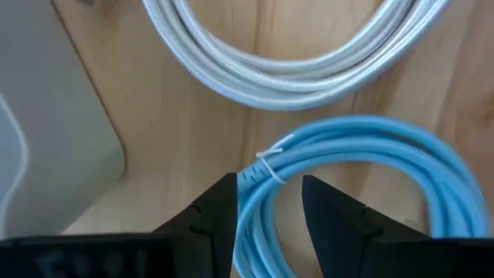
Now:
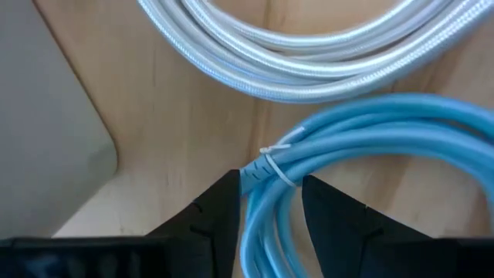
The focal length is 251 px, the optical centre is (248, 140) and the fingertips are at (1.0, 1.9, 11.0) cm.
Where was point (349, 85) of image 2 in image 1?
[320, 96]
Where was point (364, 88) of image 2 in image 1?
[331, 97]
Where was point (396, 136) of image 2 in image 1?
[365, 144]
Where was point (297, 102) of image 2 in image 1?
[283, 109]
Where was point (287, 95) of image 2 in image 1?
[274, 105]
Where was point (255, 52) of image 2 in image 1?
[249, 72]
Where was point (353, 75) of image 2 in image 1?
[323, 89]
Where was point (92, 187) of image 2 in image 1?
[100, 190]
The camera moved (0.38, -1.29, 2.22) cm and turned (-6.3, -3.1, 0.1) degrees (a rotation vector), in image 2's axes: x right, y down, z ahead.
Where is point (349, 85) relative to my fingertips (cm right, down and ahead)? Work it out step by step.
Same point in image 1: (320, 96)
Lens distortion: small
Corrected for the turn = (320, 96) rotated by (6.3, 3.1, -0.1) degrees = (337, 66)
Disparity in y = 66 − 85 = -19 px
Pixels from centre = 66 − 140 = -74 px
Depth = (focal length × move down − pixels from centre × move ahead) / disparity = (251 × (-1.29) − (-74) × 2.22) / (-19) = (-323.79 − (-164.28)) / (-19) = -159.51 / (-19) = 8.4 cm
Right of the camera = (x − centre x) × depth / focal length = (349 − 248) × 8.4 / 251 = 3.4 cm
Down from the camera = (y − centre y) × depth / focal length = (85 − 140) × 8.4 / 251 = -1.8 cm
From the fingertips = (right, down, depth) − fingertips = (3.4, -1.8, 8.4) − (1.0, 1.9, 11.0) = (2.4, -3.7, -2.6) cm
Between the fingers? no
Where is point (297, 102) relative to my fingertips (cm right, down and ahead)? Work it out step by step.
Same point in image 1: (283, 109)
Lens distortion: small
Corrected for the turn = (283, 109) rotated by (6.3, 3.1, -0.1) degrees = (298, 80)
Disparity in y = 80 − 102 = -22 px
Pixels from centre = 80 − 140 = -60 px
Depth = (focal length × move down − pixels from centre × move ahead) / disparity = (251 × (-1.29) − (-60) × 2.22) / (-22) = (-323.79 − (-133.2)) / (-22) = -190.59 / (-22) = 8.7 cm
Right of the camera = (x − centre x) × depth / focal length = (297 − 248) × 8.7 / 251 = 1.7 cm
Down from the camera = (y − centre y) × depth / focal length = (102 − 140) × 8.7 / 251 = -1.3 cm
From the fingertips = (right, down, depth) − fingertips = (1.7, -1.3, 8.7) − (1.0, 1.9, 11.0) = (0.7, -3.2, -2.3) cm
Between the fingers? no
